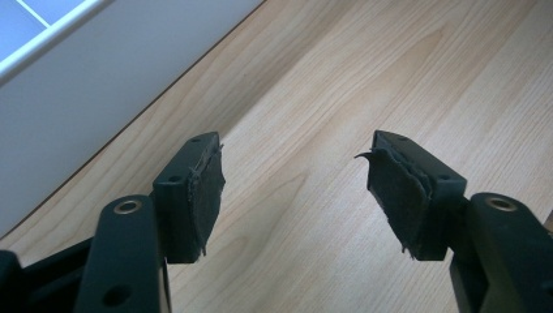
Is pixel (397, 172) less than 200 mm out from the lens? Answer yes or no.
Yes.
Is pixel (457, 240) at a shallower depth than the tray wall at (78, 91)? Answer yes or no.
Yes.
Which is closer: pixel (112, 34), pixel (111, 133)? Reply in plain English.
Going with pixel (112, 34).
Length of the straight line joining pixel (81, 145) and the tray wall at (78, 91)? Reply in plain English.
It comes to 37 mm.
